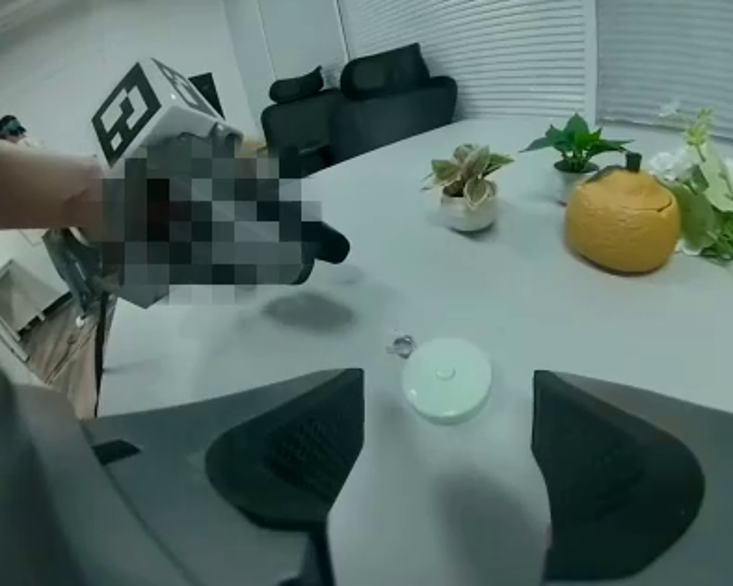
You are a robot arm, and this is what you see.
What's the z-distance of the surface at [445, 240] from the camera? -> 274 millimeters
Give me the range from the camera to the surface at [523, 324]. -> 172 millimeters
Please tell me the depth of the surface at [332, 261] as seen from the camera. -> 229 millimeters
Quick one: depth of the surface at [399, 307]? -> 224 millimeters
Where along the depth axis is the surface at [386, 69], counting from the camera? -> 813 millimeters
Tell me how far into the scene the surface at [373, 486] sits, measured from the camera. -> 136 millimeters
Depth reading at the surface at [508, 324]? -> 176 millimeters
